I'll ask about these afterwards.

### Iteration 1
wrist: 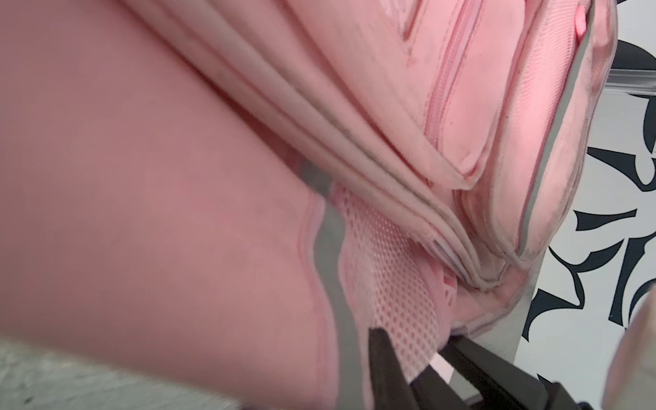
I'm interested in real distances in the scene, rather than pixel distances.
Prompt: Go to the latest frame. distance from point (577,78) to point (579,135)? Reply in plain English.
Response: The actual distance between point (577,78) and point (579,135) is close to 1.5 inches.


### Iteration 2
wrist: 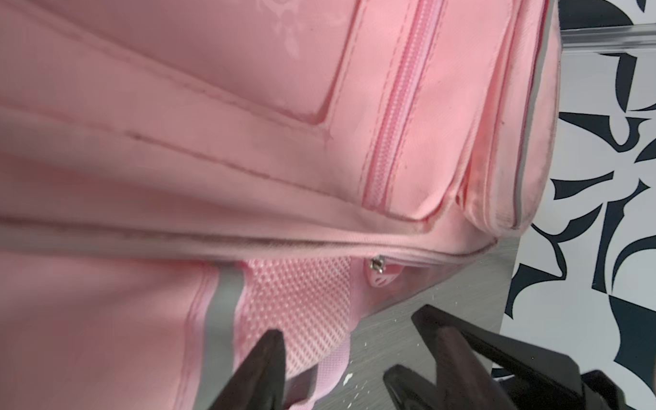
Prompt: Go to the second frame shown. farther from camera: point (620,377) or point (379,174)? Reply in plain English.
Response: Comparing how far point (620,377) and point (379,174) are from the camera, the farther is point (620,377).

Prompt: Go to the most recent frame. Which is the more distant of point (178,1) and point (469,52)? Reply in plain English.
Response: Comparing how far point (178,1) and point (469,52) are from the camera, the farther is point (469,52).


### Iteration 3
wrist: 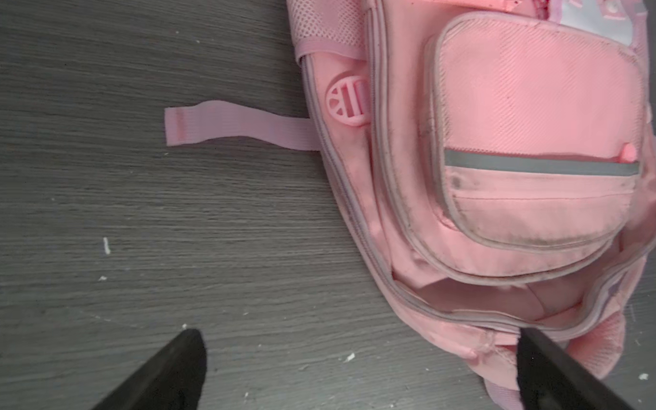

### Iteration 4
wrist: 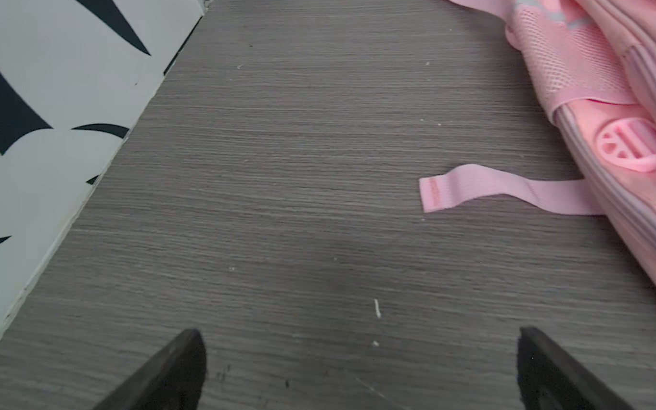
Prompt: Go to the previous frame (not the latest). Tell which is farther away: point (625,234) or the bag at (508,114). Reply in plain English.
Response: Ranking point (625,234) and the bag at (508,114) by depth, the farther comes out as point (625,234).

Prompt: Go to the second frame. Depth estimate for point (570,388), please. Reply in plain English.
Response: Seen from the camera, point (570,388) lies at a depth of 5.8 inches.

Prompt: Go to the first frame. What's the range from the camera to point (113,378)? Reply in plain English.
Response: The estimated depth of point (113,378) from the camera is 5.3 inches.

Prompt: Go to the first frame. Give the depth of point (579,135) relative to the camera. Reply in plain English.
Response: The picture puts point (579,135) at a depth of 8.0 inches.

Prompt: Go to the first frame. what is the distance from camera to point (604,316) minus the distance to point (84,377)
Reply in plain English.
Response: Behind point (84,377), at a greater camera distance, sits point (604,316), by 20.5 inches.

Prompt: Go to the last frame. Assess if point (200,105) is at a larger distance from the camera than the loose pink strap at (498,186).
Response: Yes

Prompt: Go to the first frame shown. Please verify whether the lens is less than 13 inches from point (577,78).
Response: Yes

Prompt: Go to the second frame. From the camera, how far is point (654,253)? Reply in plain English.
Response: The picture puts point (654,253) at a depth of 21.6 inches.

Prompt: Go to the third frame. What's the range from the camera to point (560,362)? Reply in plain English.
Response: Measured from the camera, point (560,362) is 3.0 inches away.

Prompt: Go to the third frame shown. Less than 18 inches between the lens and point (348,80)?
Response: Yes

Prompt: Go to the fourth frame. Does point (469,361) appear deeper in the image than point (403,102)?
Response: No

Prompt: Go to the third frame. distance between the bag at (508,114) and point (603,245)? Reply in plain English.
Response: A string stretched from the bag at (508,114) to point (603,245) would measure 5.3 inches.

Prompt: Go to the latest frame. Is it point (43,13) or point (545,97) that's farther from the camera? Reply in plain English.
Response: Of point (43,13) and point (545,97), the one with the larger depth is point (43,13).

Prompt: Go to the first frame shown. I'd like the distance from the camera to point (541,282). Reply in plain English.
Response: The range from the camera to point (541,282) is 28.7 inches.

